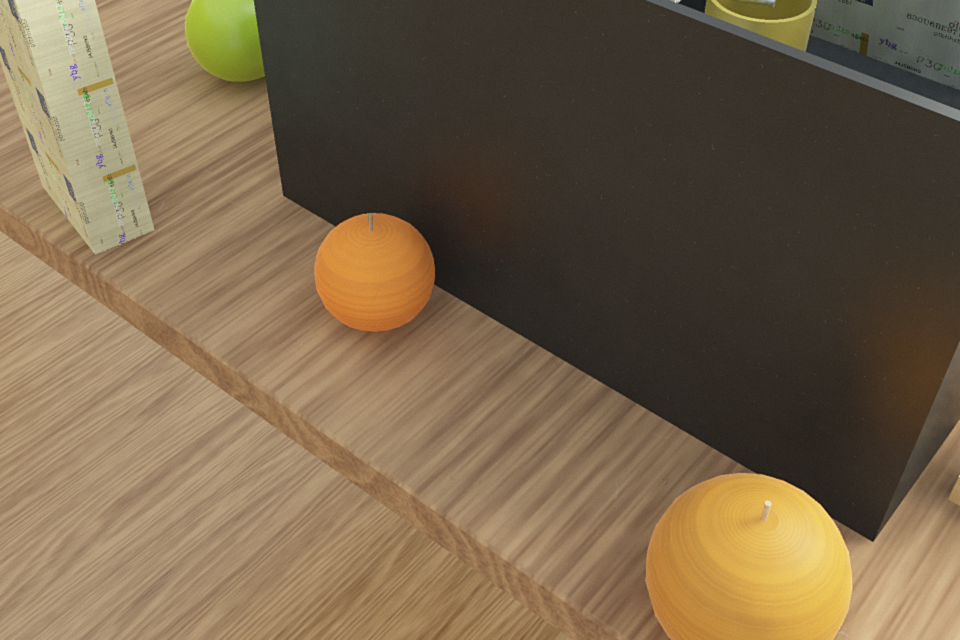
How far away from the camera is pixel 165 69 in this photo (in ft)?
2.65

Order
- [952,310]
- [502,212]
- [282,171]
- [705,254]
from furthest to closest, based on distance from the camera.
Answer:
1. [282,171]
2. [502,212]
3. [705,254]
4. [952,310]

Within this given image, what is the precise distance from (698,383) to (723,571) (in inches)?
5.13

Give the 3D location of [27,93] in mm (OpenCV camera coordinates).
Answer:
(-251, -125, 619)

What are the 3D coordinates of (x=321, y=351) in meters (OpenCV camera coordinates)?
(-0.086, 0.017, 0.605)

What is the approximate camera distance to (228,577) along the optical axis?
128.3cm

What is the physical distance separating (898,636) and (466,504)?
200mm

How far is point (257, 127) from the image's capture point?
29.73 inches

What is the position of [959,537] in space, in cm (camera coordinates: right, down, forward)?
(22.3, 10.1, 52.0)

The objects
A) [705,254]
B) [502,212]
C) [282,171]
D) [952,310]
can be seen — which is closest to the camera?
[952,310]

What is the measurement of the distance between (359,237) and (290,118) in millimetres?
110

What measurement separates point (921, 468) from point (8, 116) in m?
0.62

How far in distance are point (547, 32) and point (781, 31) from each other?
0.905ft

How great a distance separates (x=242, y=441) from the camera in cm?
142.7

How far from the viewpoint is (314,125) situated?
2.085 ft

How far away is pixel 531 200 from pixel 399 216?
0.357ft

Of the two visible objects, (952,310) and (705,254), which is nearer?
(952,310)

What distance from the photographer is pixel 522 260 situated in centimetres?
57.6

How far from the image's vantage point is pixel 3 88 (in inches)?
31.04

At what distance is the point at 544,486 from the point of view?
0.54 m

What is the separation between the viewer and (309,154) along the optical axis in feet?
2.15

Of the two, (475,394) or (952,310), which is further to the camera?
(475,394)

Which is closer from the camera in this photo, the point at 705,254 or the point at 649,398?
the point at 705,254
